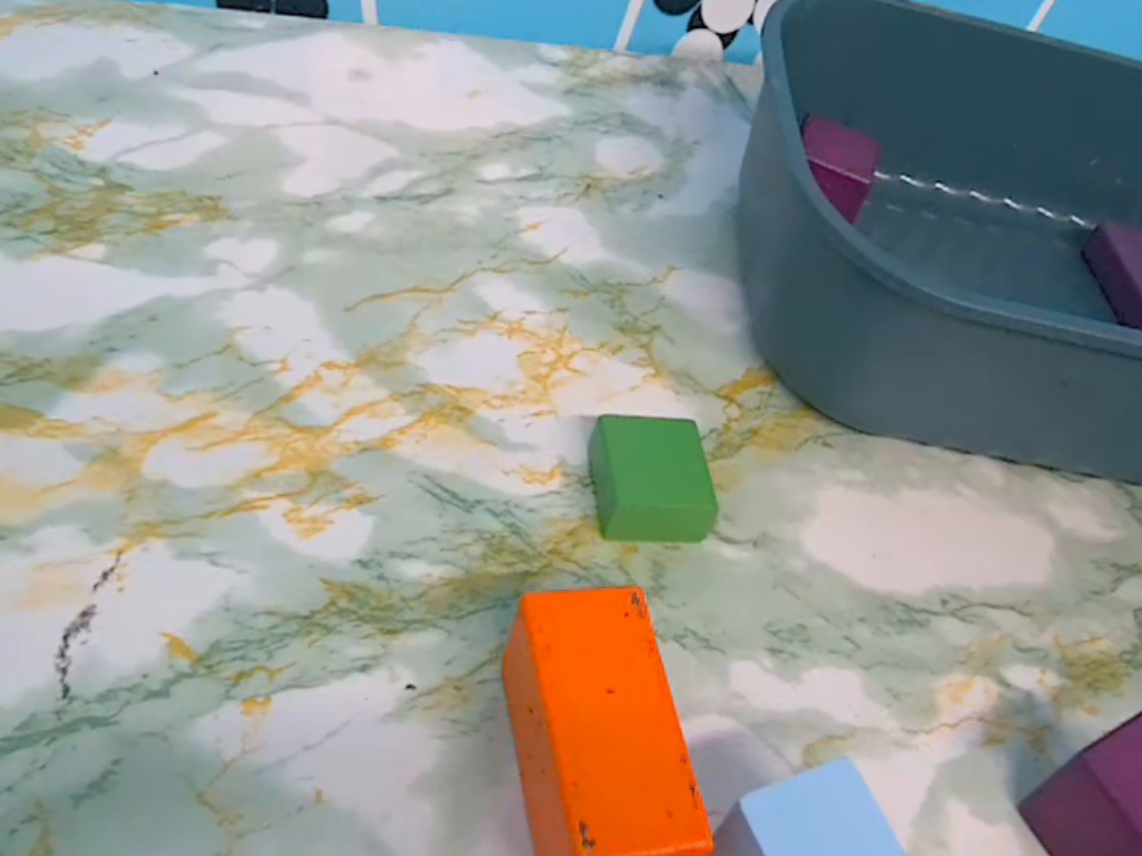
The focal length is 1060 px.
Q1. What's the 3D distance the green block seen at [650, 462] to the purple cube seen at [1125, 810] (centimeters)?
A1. 14 centimeters.

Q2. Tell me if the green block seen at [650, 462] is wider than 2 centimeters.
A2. Yes.

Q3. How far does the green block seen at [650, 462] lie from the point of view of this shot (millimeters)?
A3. 292 millimeters.

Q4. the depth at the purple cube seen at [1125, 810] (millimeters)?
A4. 243 millimeters.

